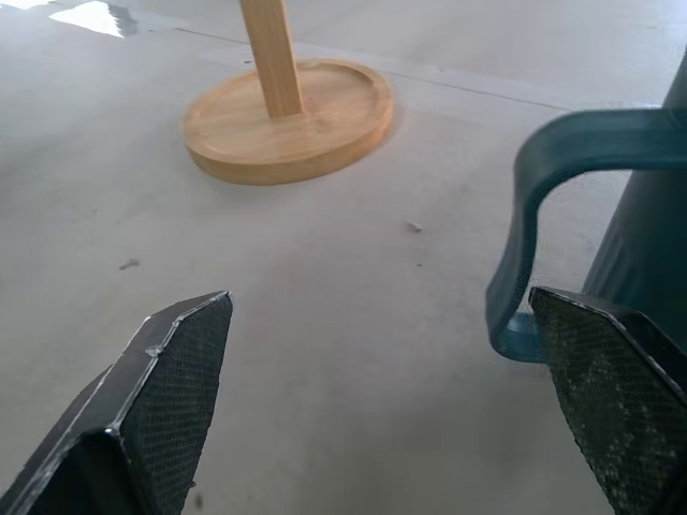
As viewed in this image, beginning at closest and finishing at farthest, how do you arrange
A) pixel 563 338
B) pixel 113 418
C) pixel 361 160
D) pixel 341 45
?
pixel 113 418
pixel 563 338
pixel 361 160
pixel 341 45

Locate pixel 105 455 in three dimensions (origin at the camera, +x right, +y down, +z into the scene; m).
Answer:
(-0.032, 0.027, 0.057)

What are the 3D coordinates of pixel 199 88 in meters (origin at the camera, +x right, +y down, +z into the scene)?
(-0.099, -0.121, 0.301)

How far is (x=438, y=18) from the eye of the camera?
332 mm

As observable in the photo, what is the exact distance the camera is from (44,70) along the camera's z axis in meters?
0.367

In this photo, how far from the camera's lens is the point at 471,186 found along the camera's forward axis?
0.192 metres

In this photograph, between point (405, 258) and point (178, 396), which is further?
point (405, 258)

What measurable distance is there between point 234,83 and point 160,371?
248mm

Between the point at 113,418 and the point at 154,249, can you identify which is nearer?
the point at 113,418

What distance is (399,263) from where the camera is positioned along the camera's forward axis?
0.167 m

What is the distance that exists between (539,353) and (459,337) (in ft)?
0.083

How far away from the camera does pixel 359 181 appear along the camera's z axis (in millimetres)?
207

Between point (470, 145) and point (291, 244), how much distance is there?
10.6 cm

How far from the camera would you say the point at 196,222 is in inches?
7.95

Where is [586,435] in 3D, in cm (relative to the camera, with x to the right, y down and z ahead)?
(4.7, 3.3, 7.8)

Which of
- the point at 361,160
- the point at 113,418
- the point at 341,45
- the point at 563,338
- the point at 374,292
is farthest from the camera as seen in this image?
the point at 341,45

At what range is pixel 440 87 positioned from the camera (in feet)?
0.849

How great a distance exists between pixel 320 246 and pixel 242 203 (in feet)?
0.175

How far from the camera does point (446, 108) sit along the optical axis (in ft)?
0.792

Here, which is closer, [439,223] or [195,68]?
[439,223]

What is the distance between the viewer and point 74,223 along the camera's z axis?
21.3 centimetres

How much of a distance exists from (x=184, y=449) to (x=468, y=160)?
0.181 m

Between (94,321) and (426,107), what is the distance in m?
0.202
